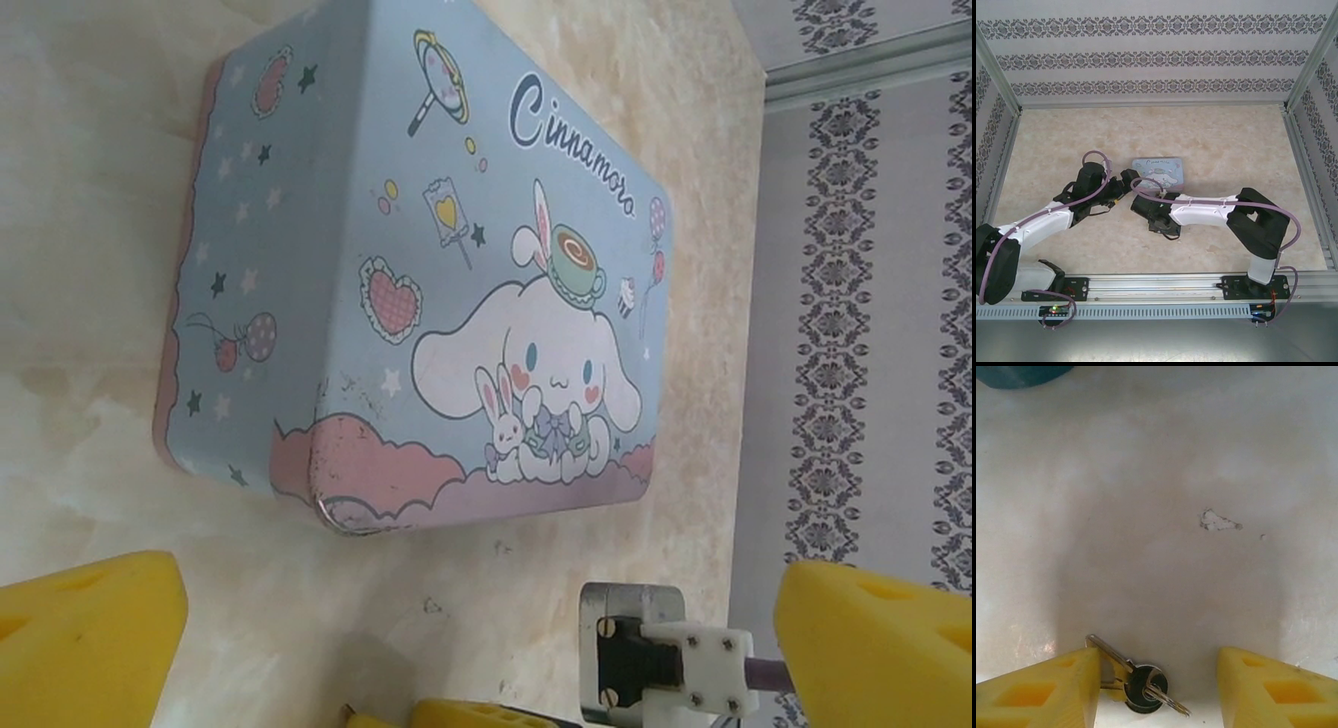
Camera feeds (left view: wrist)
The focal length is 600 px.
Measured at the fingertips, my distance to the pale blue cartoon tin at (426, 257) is 7 cm.
